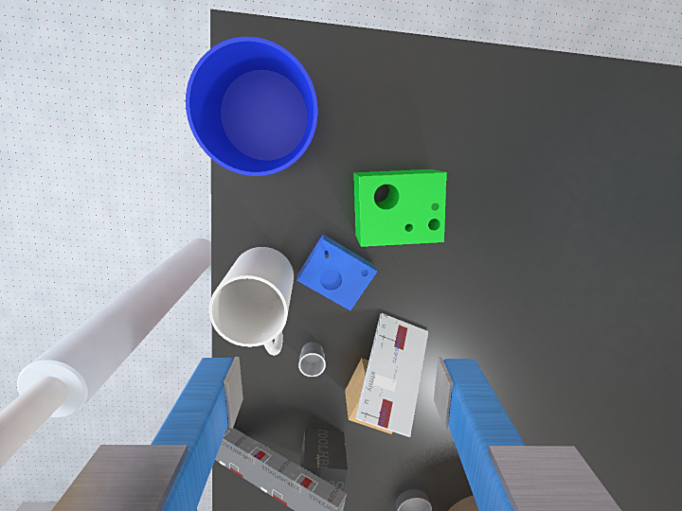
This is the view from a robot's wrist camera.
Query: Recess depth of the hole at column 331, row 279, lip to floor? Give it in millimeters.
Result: 5 mm
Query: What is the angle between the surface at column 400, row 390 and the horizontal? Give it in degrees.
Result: 41°
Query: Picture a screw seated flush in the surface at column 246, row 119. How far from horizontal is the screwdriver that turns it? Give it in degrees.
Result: 90°
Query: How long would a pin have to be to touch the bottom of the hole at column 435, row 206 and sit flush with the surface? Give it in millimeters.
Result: 5 mm
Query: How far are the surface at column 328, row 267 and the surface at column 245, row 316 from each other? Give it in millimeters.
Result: 117 mm
